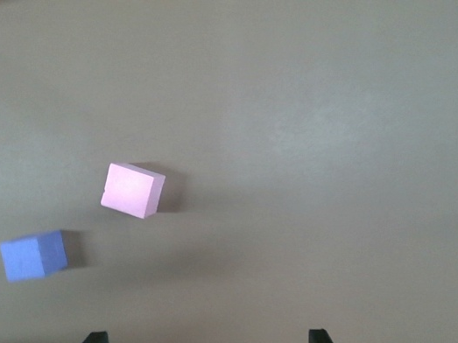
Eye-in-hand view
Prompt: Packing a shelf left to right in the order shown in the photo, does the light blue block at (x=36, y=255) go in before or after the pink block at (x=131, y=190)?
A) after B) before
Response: B

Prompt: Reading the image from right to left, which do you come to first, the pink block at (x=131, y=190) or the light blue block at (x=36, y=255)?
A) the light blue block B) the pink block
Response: B

